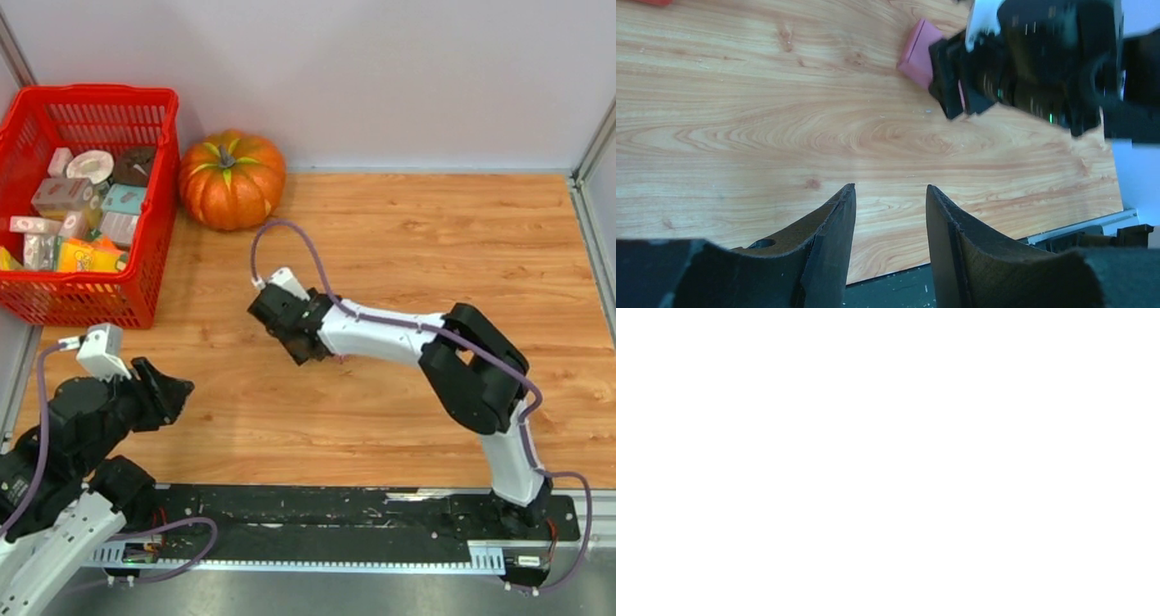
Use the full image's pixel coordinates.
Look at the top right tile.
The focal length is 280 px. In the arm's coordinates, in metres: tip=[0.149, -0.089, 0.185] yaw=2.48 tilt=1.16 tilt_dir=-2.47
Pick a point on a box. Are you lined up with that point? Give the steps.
Box: at (917, 52)
Going straight down, the gripper lands at: (810, 200)
Offset right in the picture ≈ 0.126 m
Offset up in the picture ≈ 0.208 m
Picture right, in the arm's axes = (cos(yaw), sin(yaw)) = (cos(2.48), sin(2.48)) = (-0.789, 0.614)
Picture up, in the arm's axes = (-sin(yaw), cos(yaw)) = (-0.614, -0.789)
Move = offset right × picture right + offset up × picture up = 0.126 × (-0.789, 0.614) + 0.208 × (-0.614, -0.789) = (-0.227, -0.087) m
Target = tip + move = (0.149, -0.089) + (-0.227, -0.087) = (-0.078, -0.176) m
Distance to move = √((-0.227)² + (-0.087)²) = 0.243 m
Lined up (within 0.02 m)? 0.243 ≥ 0.02, so no
